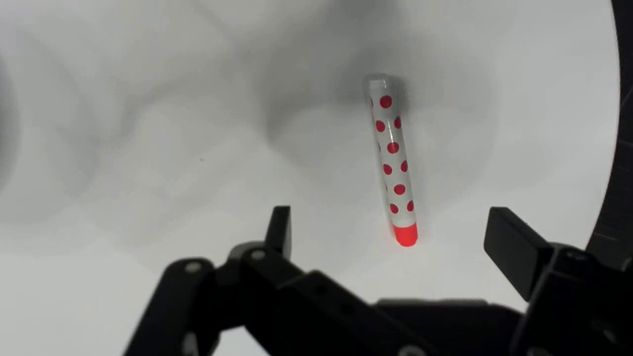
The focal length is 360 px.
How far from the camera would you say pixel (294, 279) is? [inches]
3.8 inches.
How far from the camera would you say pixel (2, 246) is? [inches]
10.8 inches.
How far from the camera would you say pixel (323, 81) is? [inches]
9.4 inches.
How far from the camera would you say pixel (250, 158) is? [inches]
10.1 inches.
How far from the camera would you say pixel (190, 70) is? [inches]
9.2 inches.
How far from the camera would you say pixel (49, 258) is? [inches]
11.1 inches.
